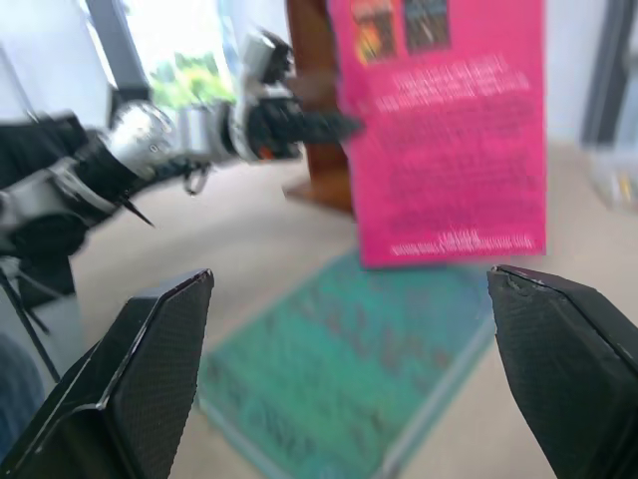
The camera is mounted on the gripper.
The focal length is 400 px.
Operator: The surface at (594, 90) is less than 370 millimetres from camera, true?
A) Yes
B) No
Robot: B
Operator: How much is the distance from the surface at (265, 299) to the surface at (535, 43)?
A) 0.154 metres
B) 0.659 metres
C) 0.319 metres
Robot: C
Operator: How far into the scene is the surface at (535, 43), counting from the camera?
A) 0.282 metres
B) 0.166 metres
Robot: A
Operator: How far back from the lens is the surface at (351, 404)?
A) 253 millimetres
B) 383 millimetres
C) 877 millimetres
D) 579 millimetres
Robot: A
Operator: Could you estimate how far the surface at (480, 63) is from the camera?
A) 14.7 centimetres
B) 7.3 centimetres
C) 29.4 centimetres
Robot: C
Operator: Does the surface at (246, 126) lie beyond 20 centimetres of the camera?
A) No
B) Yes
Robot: B
